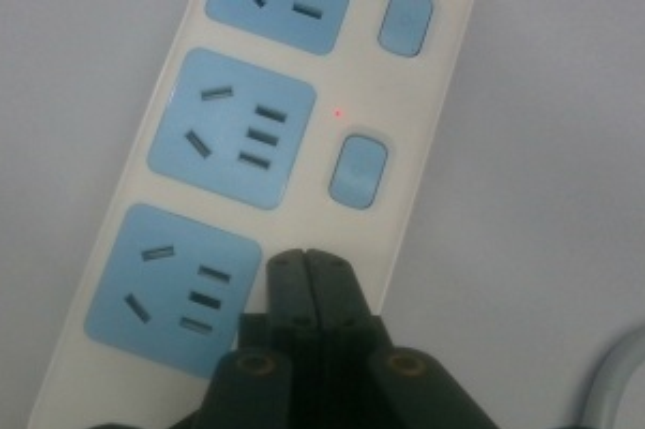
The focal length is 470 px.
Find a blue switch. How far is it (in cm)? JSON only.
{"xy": [358, 168], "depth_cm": 11.5}
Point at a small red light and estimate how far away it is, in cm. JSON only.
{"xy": [337, 112], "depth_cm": 11.6}
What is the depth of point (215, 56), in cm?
11.7
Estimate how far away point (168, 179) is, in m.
0.113
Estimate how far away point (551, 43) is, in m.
0.151
